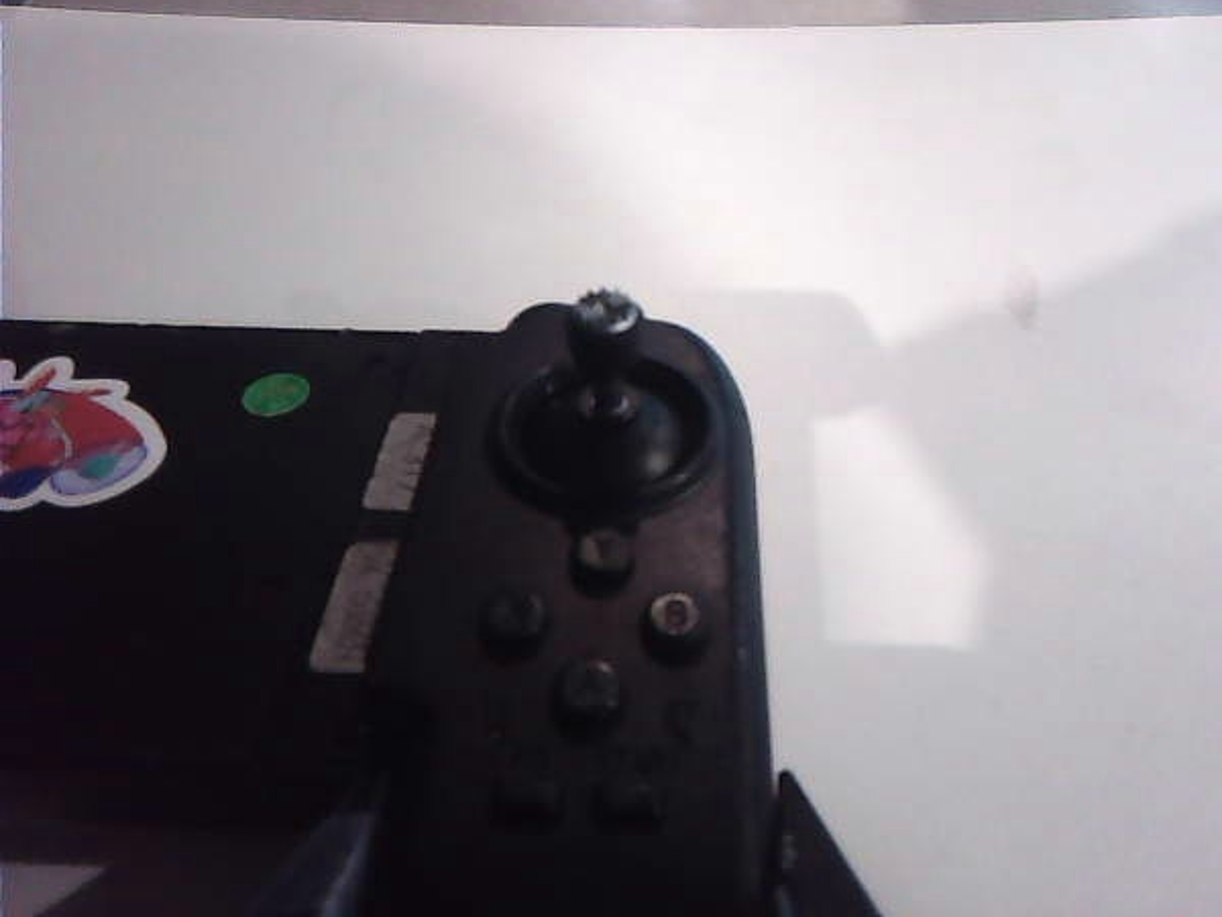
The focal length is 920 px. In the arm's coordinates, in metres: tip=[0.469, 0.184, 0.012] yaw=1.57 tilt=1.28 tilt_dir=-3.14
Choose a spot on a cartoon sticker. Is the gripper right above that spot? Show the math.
Cartoon sticker: at (78, 443)
Going straight down, the gripper lands at: (577, 785)
Gap right in the image ≈ -0.081 m
Gap up in the image ≈ 0.054 m
Image right, in the arm's axes = (cos(yaw), sin(yaw)) = (cos(1.57), sin(1.57)) = (0.001, 1.000)
Image up, in the arm's axes = (-sin(yaw), cos(yaw)) = (-1.000, 0.001)
Move = gap right × image right + gap up × image up = -0.081 × (0.001, 1.000) + 0.054 × (-1.000, 0.001) = (-0.054, -0.081) m
Goal = tip + move = (0.469, 0.184) + (-0.054, -0.081) = (0.415, 0.103) m
Length of the move = √((-0.054)² + (-0.081)²) = 0.097 m
Lined up (within 0.02 m)? 0.097 ≥ 0.02, so no
